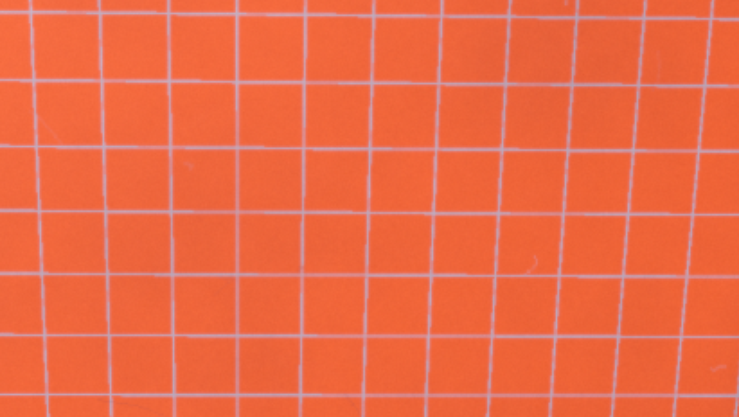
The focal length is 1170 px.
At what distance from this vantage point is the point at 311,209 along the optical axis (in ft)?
0.74

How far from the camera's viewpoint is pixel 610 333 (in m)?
0.24

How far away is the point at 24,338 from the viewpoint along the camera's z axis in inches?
8.94

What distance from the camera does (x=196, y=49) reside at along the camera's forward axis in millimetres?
215

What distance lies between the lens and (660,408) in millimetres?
241
